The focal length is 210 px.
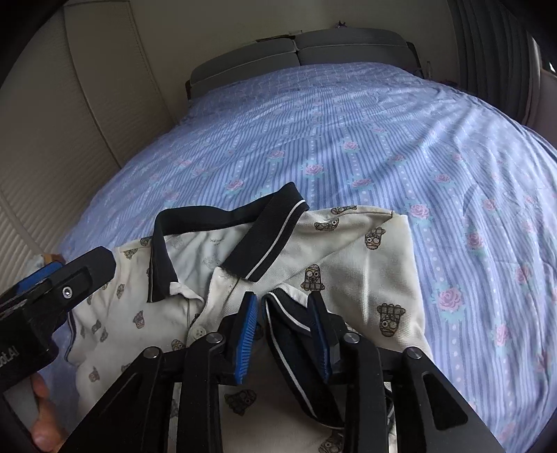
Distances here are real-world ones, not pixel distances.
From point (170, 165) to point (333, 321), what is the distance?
1.588 ft

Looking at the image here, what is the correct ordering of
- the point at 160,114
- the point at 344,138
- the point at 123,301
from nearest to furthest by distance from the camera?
the point at 123,301 < the point at 344,138 < the point at 160,114

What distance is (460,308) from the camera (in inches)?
4.30

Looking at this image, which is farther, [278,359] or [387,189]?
[387,189]

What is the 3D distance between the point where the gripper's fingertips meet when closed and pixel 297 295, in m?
0.021

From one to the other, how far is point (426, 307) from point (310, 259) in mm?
98

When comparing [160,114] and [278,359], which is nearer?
[278,359]

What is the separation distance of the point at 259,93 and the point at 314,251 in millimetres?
1038

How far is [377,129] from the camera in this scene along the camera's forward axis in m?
0.279

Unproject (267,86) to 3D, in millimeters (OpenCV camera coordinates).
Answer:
(-79, -813, 930)

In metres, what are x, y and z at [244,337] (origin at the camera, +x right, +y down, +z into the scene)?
(-0.015, 0.039, 0.080)

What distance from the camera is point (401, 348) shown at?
100 mm

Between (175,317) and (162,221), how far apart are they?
112mm

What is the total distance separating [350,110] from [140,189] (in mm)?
499

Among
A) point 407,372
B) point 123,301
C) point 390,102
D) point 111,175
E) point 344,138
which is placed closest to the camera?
point 407,372

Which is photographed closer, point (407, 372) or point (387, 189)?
point (407, 372)

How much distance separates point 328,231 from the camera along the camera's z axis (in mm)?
172

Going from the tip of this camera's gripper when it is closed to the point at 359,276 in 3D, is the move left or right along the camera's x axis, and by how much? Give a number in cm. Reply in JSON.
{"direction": "right", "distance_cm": 5.1}

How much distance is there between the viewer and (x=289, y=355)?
12.0 cm

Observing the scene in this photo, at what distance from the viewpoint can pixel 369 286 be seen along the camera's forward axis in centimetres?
13.0

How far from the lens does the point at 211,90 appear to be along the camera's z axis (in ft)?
4.216

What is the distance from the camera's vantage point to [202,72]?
1273 mm

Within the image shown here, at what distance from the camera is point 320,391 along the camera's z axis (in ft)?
0.312

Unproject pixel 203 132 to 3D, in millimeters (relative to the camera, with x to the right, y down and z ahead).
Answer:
(-239, -328, 565)

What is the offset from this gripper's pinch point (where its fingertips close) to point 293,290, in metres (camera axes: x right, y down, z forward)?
(0.007, -0.001, 0.021)

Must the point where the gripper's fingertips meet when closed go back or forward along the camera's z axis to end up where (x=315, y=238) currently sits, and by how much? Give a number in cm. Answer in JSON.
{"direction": "forward", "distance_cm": 4.5}

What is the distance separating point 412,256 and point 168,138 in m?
1.032
